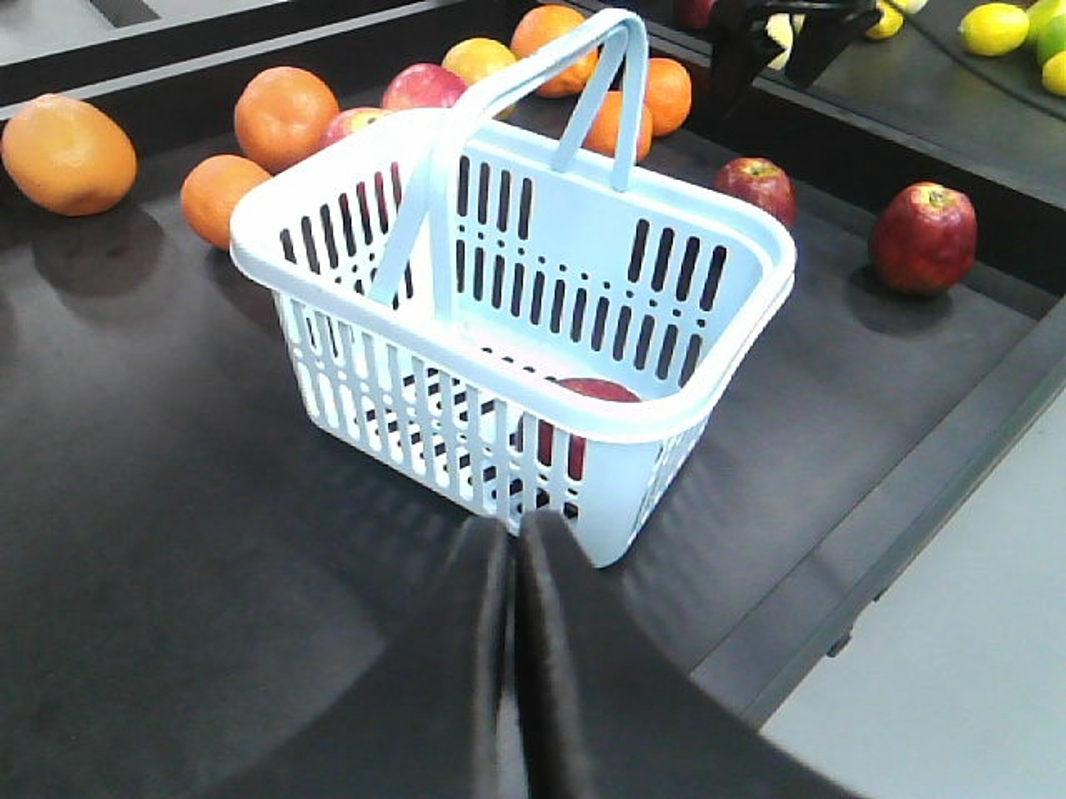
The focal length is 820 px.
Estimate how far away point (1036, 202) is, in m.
0.627
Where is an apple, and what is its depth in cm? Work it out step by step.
Pixel: (923, 237)
Edge pixels: (907, 293), (943, 186)
Span in pixels = sqrt((943 - 907)^2 + (293 - 186)^2) = 113 px
Physical span ≈ 8.3 cm
Depth = focal length * physical span / span in pixels = 820 * 8.3 / 113 = 60.2 cm
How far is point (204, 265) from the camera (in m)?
0.658
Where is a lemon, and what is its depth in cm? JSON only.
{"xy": [993, 29], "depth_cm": 93.5}
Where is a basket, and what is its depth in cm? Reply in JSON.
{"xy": [472, 278], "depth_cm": 59.2}
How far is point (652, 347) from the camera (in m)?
0.534
